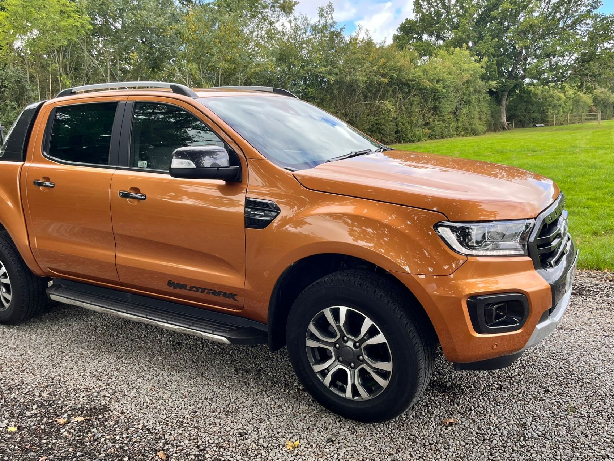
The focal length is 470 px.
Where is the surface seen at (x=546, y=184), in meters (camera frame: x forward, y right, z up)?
(2.97, 1.48, 0.28)

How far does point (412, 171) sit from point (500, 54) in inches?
1825

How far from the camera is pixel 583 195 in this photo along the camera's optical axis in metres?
8.70

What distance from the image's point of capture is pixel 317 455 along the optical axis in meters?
2.44

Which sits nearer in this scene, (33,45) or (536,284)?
(536,284)

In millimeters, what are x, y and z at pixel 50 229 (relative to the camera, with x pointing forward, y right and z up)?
(3640, -1986, 4)

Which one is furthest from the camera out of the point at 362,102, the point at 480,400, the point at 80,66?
the point at 362,102

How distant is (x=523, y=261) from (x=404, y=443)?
1.14 meters

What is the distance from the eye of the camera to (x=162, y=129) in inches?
128

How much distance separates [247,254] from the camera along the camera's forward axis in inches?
111

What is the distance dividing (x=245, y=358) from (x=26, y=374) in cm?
153

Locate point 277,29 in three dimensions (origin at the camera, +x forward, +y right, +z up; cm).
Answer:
(2135, -134, 899)

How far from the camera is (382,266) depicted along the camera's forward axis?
242 cm

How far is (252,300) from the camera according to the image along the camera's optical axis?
2.88 metres

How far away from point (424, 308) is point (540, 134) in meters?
30.2

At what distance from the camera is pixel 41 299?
4.08 meters

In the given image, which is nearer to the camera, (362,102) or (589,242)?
(589,242)

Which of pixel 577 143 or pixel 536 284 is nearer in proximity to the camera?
pixel 536 284

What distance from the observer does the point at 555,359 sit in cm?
337

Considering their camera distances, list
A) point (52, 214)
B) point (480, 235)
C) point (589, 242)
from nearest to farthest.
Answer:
point (480, 235)
point (52, 214)
point (589, 242)

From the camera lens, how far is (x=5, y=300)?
405 cm

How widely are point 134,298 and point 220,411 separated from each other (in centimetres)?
112

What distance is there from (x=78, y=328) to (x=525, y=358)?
3.61 meters
